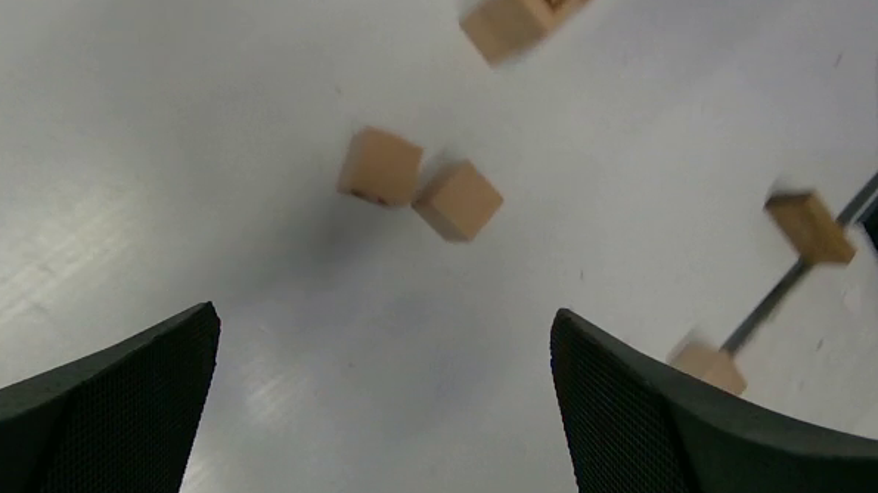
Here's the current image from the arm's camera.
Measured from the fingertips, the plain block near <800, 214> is 358 millimeters away.
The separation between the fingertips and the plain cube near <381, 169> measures 136 millimeters.
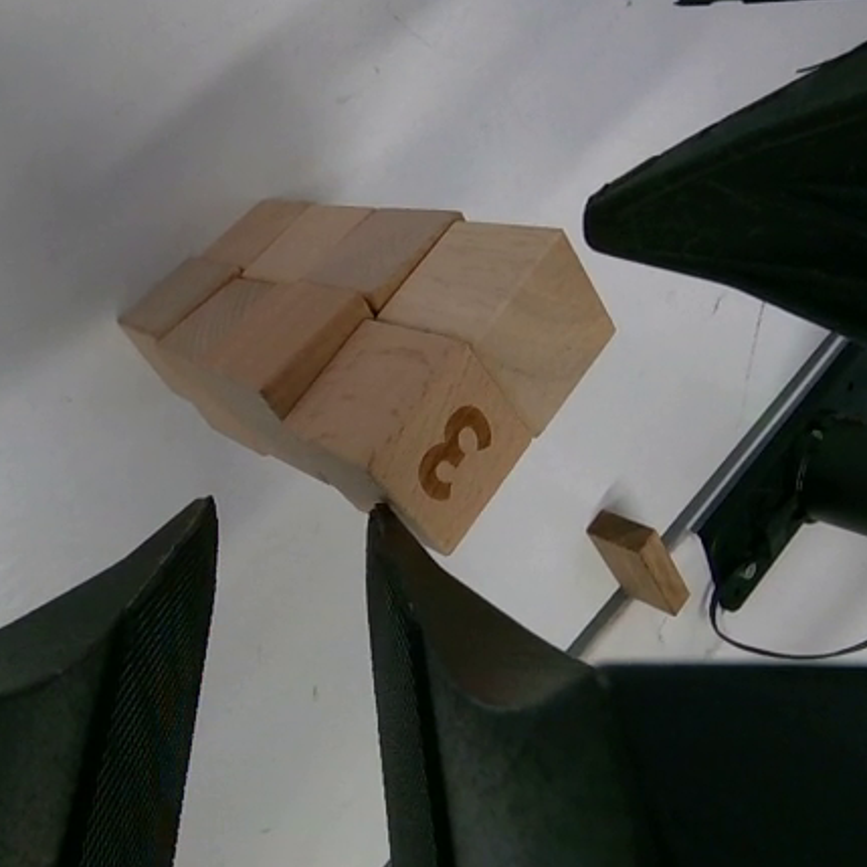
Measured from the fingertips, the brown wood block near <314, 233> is 83 millimeters away.
